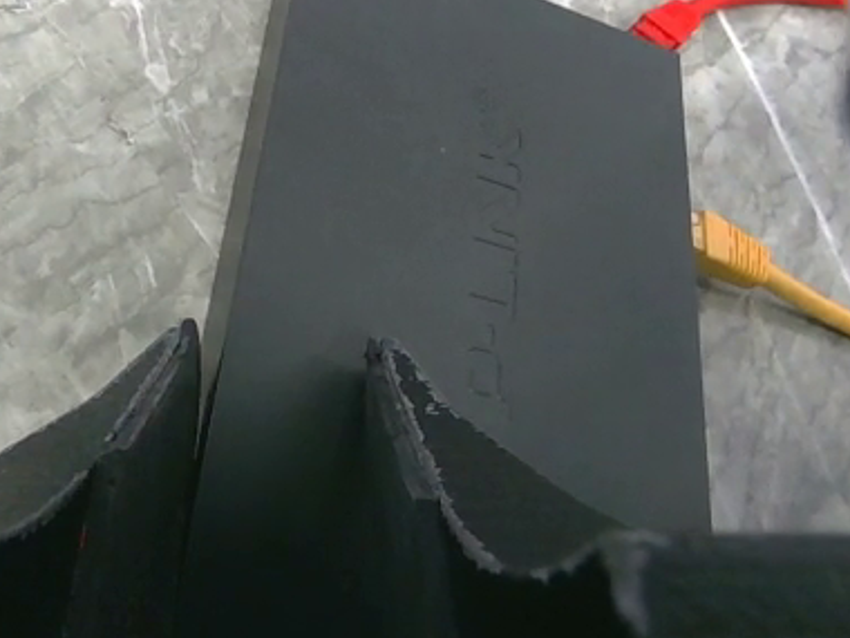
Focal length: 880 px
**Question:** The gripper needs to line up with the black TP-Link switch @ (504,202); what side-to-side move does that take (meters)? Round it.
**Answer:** The left-right offset of the black TP-Link switch @ (504,202) with respect to the end effector is 0.04 meters right.

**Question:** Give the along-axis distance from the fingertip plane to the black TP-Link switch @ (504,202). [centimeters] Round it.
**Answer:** Ignoring sideways offset, the black TP-Link switch @ (504,202) is ahead of the fingertips along the tool axis by 4 centimeters.

